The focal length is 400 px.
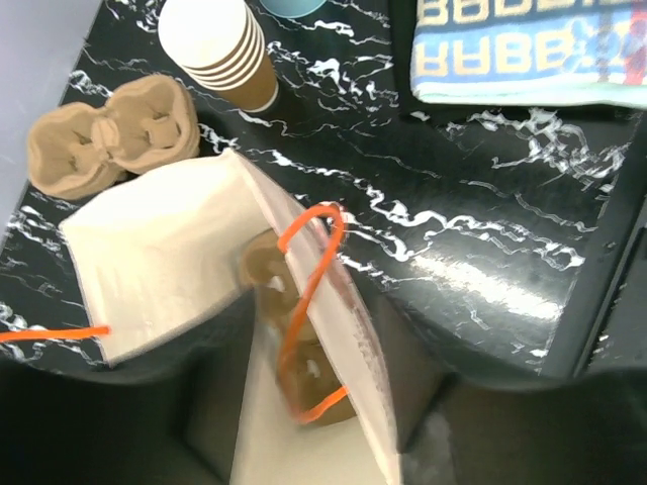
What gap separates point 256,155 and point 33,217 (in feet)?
1.10

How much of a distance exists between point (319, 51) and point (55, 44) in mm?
358

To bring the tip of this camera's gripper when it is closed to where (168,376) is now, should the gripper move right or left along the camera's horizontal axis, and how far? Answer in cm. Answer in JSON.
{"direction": "left", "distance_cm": 2.3}

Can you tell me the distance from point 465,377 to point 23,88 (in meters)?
0.65

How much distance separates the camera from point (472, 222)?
1.443ft

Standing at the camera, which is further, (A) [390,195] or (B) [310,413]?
(A) [390,195]

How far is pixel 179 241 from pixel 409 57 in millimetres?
324

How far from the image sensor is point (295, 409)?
0.43 m

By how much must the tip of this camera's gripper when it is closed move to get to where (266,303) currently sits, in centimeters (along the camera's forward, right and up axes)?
(30.9, -6.6, -4.7)

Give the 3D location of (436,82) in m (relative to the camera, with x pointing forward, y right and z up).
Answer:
(0.420, 0.119, 0.176)

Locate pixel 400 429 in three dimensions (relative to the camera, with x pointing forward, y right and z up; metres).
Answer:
(0.102, 0.020, -0.048)

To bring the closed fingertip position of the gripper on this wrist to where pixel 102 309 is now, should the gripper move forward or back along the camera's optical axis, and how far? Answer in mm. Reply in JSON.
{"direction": "forward", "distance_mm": 79}

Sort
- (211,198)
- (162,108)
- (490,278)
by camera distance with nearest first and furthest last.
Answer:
(211,198), (490,278), (162,108)

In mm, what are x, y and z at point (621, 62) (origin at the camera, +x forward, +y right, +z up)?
(377, 286, 178)

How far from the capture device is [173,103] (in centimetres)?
46.9

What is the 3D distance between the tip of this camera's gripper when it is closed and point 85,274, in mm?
159

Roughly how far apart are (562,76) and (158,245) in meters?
0.41

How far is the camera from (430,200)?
0.45 meters

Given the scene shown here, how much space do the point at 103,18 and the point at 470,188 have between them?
55.5cm

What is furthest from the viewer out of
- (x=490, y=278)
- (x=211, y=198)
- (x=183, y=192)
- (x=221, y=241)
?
(x=490, y=278)

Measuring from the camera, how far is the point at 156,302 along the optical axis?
0.919ft

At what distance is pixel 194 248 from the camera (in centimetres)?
35.9

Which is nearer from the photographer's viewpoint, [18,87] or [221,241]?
[221,241]

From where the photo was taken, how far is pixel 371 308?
45.2 centimetres

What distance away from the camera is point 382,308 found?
13.2 centimetres

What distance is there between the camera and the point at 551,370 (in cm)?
41.4
